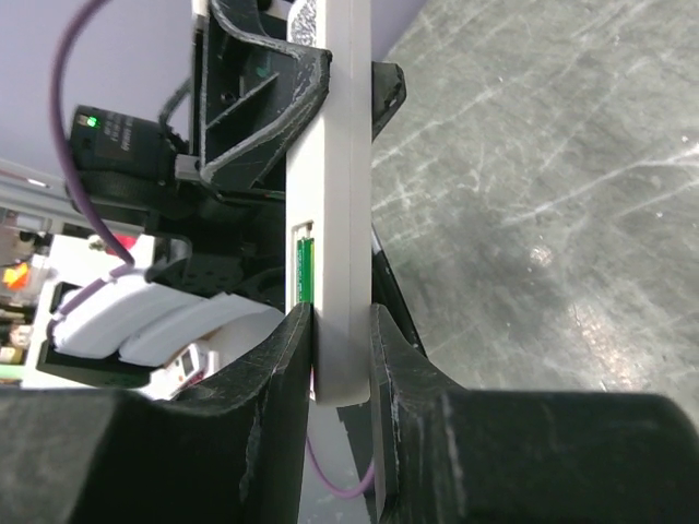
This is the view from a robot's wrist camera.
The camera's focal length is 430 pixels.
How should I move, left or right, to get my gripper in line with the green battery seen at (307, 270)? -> left
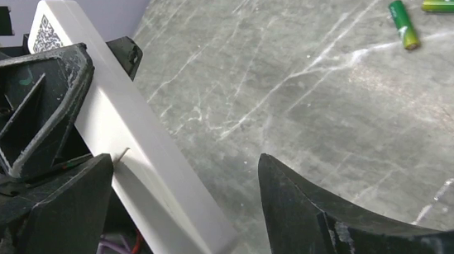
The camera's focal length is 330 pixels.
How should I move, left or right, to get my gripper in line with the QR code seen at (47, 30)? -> left
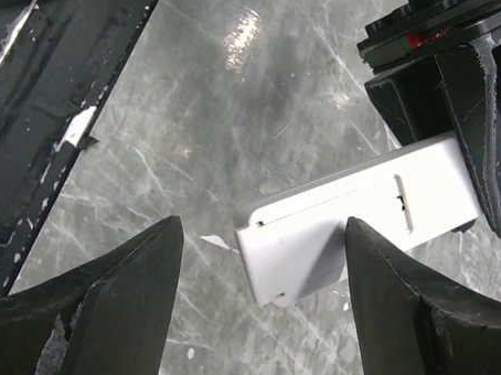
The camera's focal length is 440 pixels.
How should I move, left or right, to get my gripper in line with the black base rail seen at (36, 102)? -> left
